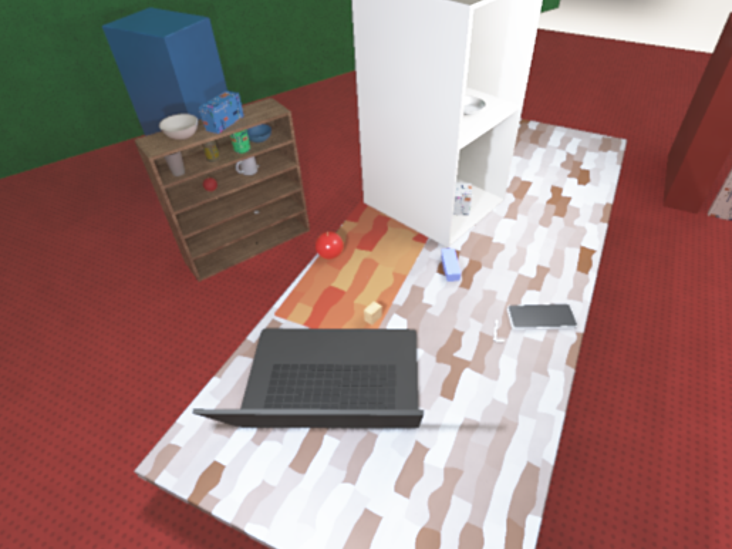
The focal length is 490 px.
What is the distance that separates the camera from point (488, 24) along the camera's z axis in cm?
120.3

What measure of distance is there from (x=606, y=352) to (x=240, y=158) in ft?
5.855

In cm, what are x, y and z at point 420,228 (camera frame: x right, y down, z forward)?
(15.3, -13.1, 137.6)

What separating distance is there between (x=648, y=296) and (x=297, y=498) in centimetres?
200.0

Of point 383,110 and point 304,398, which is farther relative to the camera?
point 383,110

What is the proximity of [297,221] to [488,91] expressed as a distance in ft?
5.234

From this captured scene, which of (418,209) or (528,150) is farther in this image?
(528,150)

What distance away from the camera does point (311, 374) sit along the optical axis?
1.051 metres

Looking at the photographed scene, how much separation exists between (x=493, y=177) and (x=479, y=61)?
0.334 metres

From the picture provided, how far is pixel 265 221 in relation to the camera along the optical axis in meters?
2.517

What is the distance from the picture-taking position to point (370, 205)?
1.485m

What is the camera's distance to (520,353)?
3.527ft

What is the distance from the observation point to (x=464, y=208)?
1.406 m

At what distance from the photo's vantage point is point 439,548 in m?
0.810

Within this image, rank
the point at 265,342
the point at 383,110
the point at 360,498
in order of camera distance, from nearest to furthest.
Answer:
the point at 360,498 < the point at 265,342 < the point at 383,110

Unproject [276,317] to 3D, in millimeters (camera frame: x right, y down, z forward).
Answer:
(-212, 103, 1186)

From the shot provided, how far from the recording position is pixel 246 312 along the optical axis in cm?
228.2
